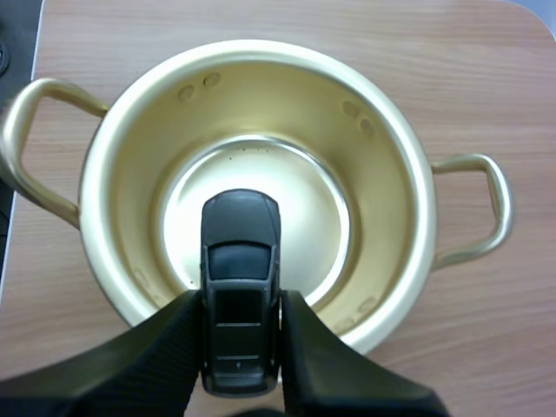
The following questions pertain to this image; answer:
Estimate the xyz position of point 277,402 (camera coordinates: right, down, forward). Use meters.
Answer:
(-0.001, 0.108, 0.188)

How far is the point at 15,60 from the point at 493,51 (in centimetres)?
126.4

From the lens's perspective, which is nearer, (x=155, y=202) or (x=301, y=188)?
(x=155, y=202)

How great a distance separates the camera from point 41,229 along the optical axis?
197 millimetres

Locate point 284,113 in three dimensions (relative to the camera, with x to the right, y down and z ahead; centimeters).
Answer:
(0.3, -6.1, 20.8)

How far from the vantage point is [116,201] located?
0.15 m

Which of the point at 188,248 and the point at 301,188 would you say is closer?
the point at 188,248

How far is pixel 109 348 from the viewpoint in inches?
2.82

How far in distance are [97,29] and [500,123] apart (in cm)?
32.2

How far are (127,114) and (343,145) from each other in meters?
0.12

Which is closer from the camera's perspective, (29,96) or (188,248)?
(29,96)

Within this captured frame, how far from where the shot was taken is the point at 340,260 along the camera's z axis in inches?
8.28

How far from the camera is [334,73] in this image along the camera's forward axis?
172mm

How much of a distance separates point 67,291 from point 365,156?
0.19 meters

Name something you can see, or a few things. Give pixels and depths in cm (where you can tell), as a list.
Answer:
- car (240, 234): 10.7 cm
- pot (392, 200)

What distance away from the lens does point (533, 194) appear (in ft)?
0.86

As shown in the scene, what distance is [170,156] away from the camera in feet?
0.65

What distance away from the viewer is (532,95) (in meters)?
0.29
